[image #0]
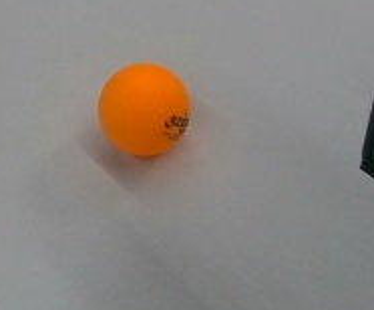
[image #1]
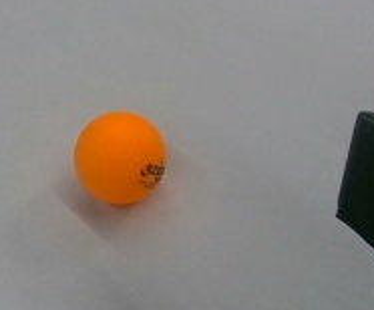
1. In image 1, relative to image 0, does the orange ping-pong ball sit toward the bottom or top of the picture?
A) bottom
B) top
A
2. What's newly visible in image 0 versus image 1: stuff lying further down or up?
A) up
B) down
B
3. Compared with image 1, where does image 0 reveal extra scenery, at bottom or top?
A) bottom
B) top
A
